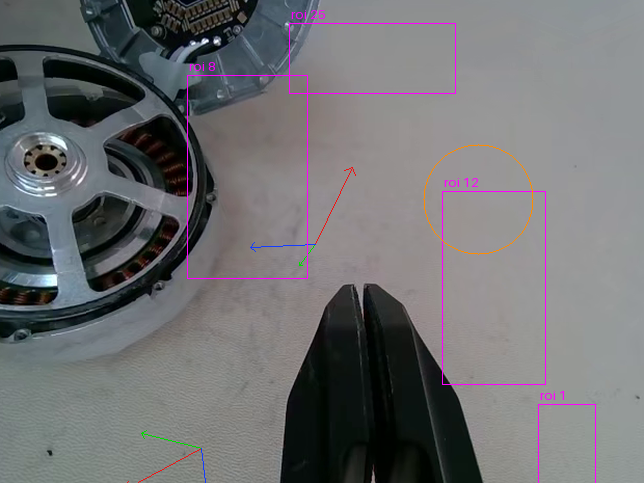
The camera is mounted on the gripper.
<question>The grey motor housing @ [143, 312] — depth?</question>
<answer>113 millimeters.</answer>
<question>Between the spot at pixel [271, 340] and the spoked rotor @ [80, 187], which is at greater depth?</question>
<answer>The spot at pixel [271, 340].</answer>
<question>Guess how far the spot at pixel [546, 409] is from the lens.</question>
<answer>135 millimeters.</answer>
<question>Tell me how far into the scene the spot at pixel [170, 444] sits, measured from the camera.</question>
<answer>115 millimeters.</answer>
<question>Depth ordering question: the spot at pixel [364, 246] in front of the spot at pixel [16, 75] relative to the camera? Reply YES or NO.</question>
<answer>NO.</answer>
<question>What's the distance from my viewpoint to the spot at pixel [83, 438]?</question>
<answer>112 millimeters.</answer>
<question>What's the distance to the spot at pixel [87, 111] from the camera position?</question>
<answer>123 millimeters.</answer>
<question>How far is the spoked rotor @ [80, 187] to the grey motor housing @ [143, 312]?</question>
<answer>38 millimeters.</answer>
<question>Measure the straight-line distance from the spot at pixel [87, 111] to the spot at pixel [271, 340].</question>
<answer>92 millimeters.</answer>
